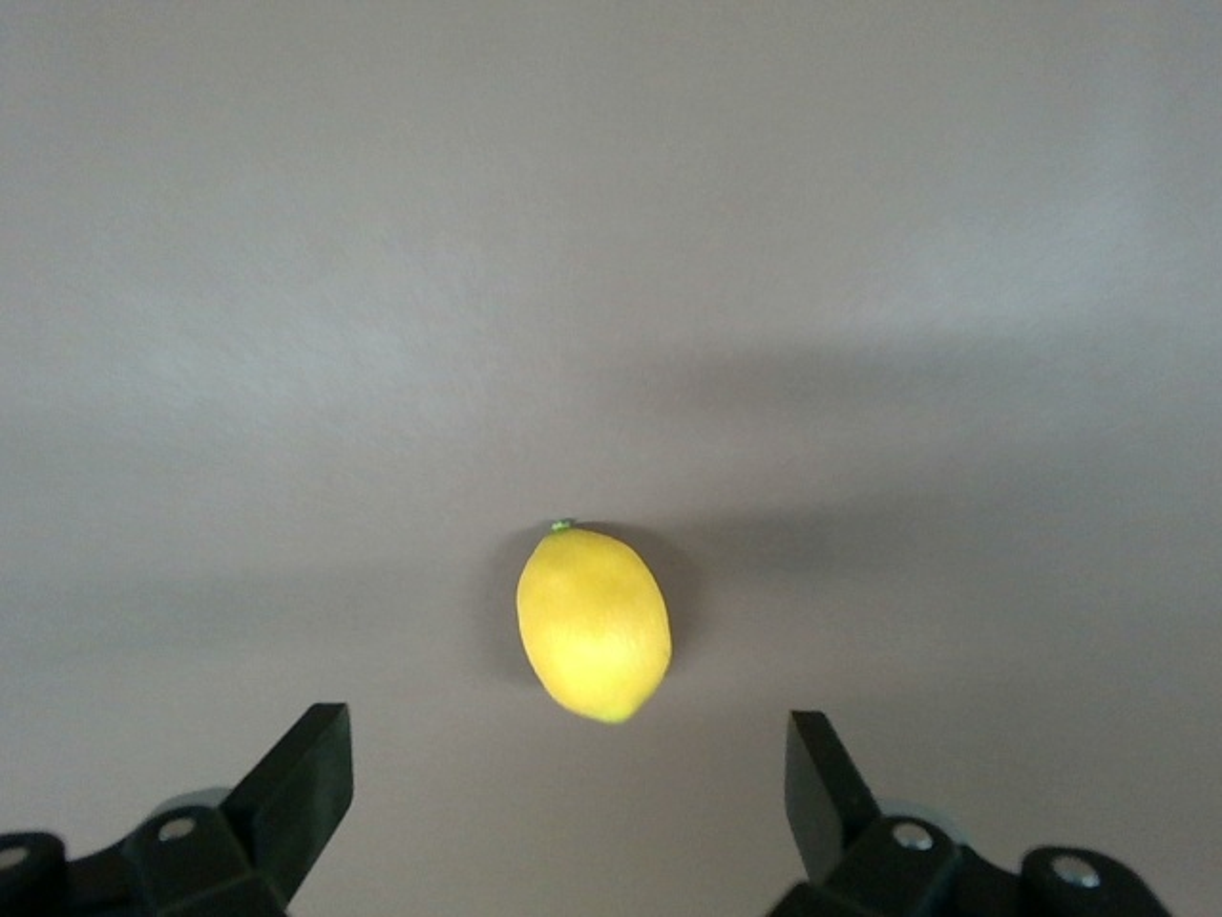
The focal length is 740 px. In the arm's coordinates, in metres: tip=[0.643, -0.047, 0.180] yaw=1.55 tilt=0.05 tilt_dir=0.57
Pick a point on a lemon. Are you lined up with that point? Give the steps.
Lemon: at (592, 610)
Spot straight below the gripper: (581, 584)
Offset right in the image ≈ 0.004 m
Offset up in the image ≈ -0.009 m
Image right, in the arm's axes = (cos(yaw), sin(yaw)) = (cos(1.55), sin(1.55)) = (0.021, 1.000)
Image up, in the arm's axes = (-sin(yaw), cos(yaw)) = (-1.000, 0.021)
Move = offset right × image right + offset up × image up = 0.004 × (0.021, 1.000) + (-0.009) × (-1.000, 0.021) = (0.009, 0.004) m
Target = tip + move = (0.643, -0.047) + (0.009, 0.004) = (0.652, -0.043) m
Distance to move = √(0.009² + 0.004²) = 0.010 m
Lined up (within 0.02 m)? 0.010 < 0.02, so yes
